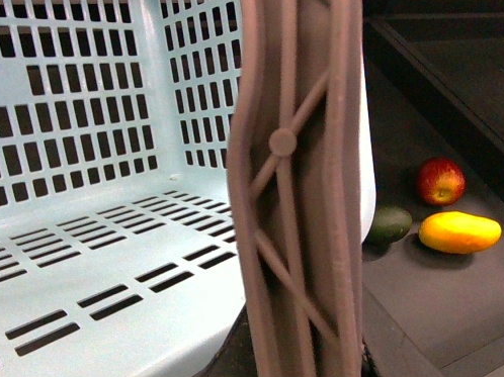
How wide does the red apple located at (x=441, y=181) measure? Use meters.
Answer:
Approx. 0.081 m.
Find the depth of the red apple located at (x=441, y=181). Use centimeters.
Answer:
Approx. 67.9 cm.
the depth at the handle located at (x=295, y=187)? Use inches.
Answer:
Approx. 2.8 in.
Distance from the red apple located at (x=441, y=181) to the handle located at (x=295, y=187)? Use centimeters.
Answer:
Approx. 67.6 cm.
